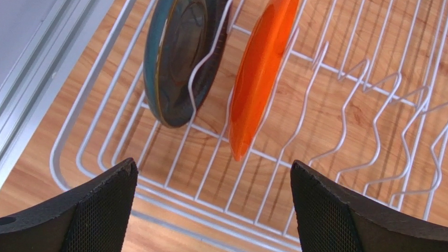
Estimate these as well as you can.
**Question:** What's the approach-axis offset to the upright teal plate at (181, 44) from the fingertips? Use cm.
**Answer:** 11.6

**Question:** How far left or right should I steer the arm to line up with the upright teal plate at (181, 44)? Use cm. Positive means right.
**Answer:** -2.5

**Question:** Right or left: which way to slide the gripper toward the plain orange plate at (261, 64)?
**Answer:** right

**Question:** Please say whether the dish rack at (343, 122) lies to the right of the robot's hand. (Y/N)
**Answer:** Y

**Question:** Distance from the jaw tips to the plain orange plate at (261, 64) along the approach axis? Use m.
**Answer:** 0.057

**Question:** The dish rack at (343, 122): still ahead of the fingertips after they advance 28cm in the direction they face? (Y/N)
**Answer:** N

